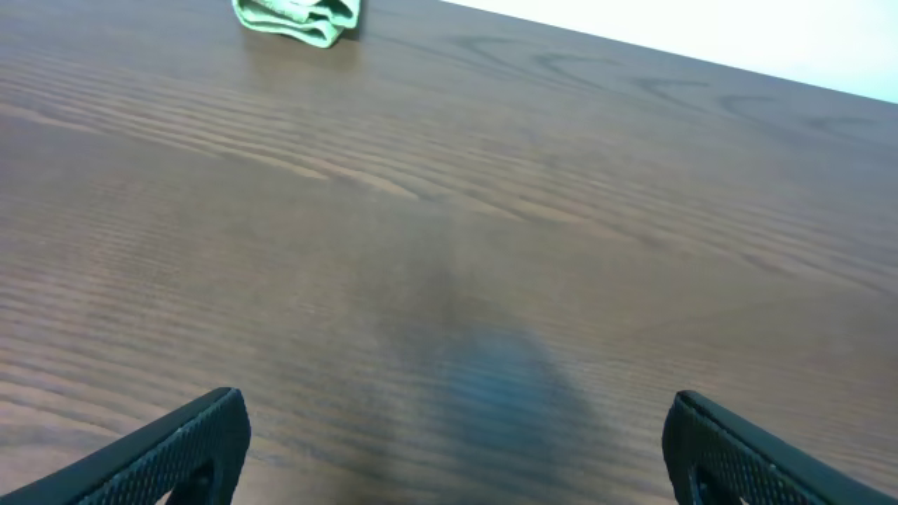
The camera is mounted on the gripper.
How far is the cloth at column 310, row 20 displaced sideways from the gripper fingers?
Left by 13.1cm
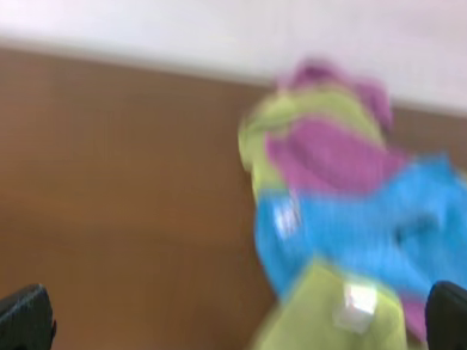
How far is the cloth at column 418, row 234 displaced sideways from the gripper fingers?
Right by 16.4cm
